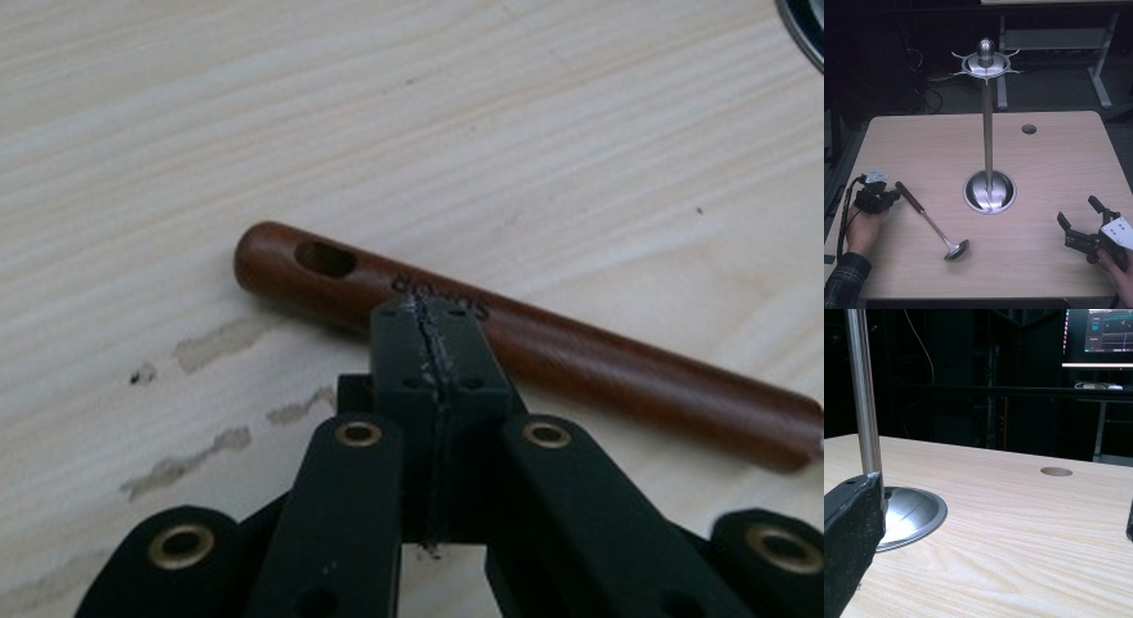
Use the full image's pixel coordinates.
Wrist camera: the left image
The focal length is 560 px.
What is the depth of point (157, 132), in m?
0.168
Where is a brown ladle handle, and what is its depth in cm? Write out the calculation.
Pixel: (531, 349)
Edges: (239, 250), (820, 443)
Apparent span = sqrt((820 - 239)**2 + (443 - 250)**2) = 612 px
Actual span ~ 12.8 cm
Distance = focal length * actual span / apparent span = 560 * 12.8 / 612 = 11.7 cm
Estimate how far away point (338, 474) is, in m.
0.061
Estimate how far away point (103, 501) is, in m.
0.120
